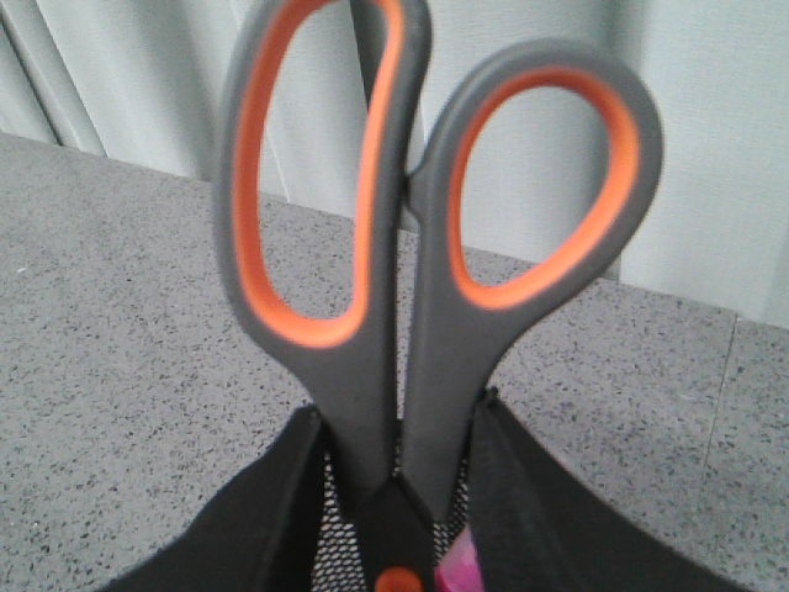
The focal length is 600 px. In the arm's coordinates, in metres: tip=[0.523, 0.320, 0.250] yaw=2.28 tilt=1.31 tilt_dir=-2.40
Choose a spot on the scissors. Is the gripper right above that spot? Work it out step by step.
Scissors: at (419, 259)
Spot straight below the gripper: (402, 447)
Offset right in the image ≈ 0.008 m
Offset up in the image ≈ 0.003 m
Image right, in the arm's axes = (cos(yaw), sin(yaw)) = (cos(2.28), sin(2.28)) = (-0.651, 0.759)
Image up, in the arm's axes = (-sin(yaw), cos(yaw)) = (-0.759, -0.651)
Move = offset right * image right + offset up * image up = 0.008 * (-0.651, 0.759) + 0.003 * (-0.759, -0.651) = (-0.007, 0.004) m
Target = tip + move = (0.523, 0.320) + (-0.007, 0.004) = (0.516, 0.324) m
Distance to move = sqrt((-0.007)^2 + 0.004^2) = 0.008 m
Lined up (within 0.02 m)? 0.008 < 0.02, so yes
